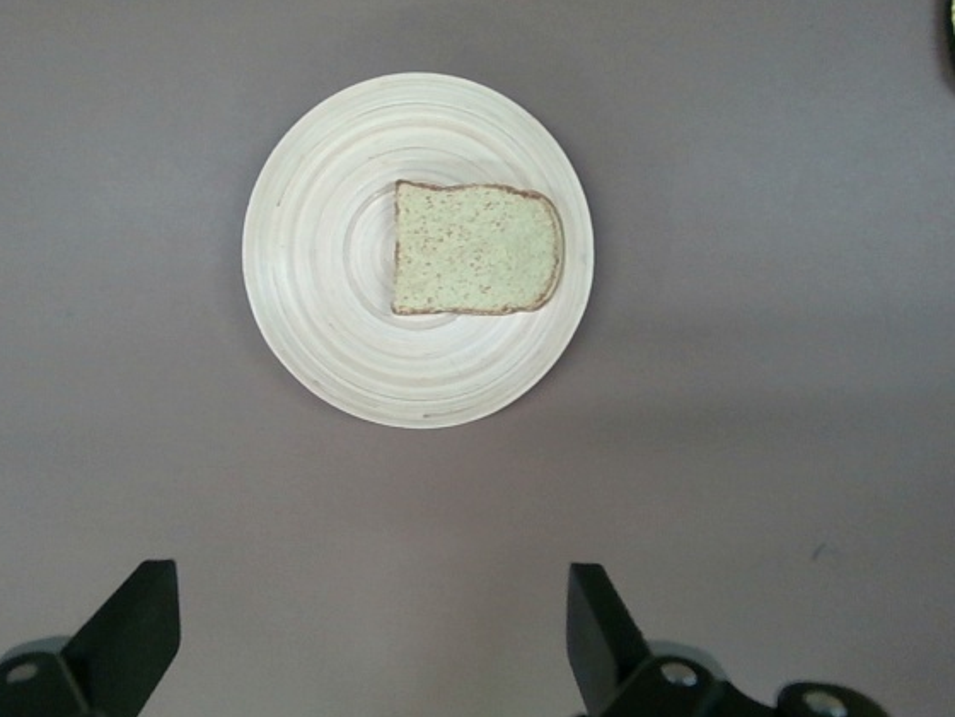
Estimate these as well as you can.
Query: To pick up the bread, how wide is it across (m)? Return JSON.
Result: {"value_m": 0.142}
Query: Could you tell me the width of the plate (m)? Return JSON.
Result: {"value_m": 0.302}
